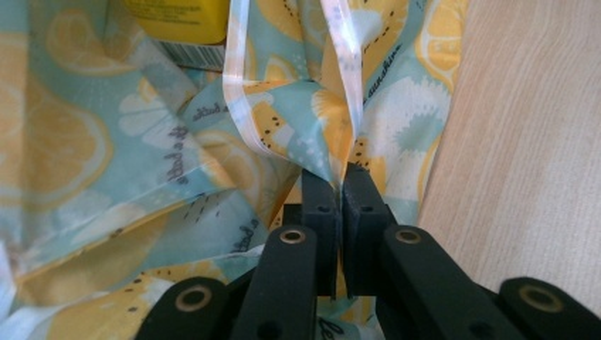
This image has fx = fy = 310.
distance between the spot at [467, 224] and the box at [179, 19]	5.9 inches
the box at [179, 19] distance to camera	5.1 inches
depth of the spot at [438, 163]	5.5 inches
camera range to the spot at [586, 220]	5.0 inches
